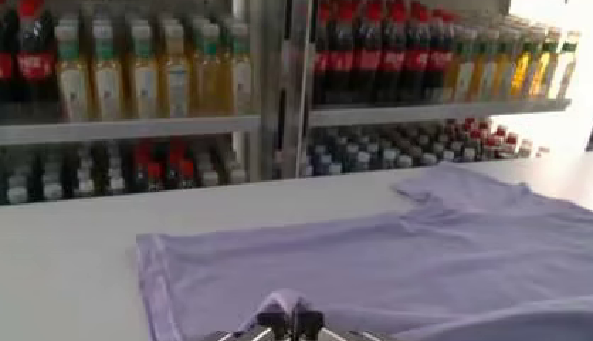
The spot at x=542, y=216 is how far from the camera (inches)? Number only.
23.3
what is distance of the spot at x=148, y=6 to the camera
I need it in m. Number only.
1.176
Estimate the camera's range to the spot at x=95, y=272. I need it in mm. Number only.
408
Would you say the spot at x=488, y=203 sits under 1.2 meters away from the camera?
yes
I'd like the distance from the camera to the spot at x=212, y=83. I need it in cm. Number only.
107.0
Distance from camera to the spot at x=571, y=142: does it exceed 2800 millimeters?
no
